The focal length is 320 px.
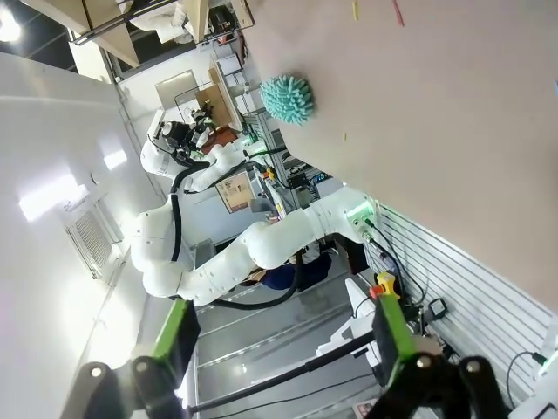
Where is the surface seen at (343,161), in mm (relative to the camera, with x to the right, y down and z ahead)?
(130, -108, 620)

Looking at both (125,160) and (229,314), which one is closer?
(125,160)

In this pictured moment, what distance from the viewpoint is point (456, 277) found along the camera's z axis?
0.622m

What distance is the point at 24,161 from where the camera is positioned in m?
1.785

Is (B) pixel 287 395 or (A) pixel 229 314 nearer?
(B) pixel 287 395

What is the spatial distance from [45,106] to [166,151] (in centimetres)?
235.7

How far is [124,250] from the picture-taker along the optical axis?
3071 millimetres

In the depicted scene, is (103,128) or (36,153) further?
(103,128)

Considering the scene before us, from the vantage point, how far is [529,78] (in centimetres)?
16.2

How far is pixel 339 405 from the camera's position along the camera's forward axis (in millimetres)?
2970

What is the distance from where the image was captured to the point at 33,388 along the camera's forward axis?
117.1cm

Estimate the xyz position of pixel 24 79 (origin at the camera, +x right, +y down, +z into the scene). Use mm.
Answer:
(-2217, -1180, 1910)

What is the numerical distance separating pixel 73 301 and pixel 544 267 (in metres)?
2.503

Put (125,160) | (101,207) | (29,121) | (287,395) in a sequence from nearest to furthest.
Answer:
(29,121), (101,207), (287,395), (125,160)

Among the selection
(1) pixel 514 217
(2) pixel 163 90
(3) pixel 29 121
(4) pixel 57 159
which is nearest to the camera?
(1) pixel 514 217

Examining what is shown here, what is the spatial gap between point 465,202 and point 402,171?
0.405 feet

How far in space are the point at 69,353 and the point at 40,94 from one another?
2.244 m

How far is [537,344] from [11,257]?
2.328m

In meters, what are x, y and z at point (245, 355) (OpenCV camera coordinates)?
(-0.455, 1.881, 3.940)

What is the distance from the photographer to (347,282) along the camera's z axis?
1.201 metres

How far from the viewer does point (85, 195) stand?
103.07 inches

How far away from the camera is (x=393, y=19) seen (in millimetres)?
279

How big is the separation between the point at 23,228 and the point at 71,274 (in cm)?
55.5
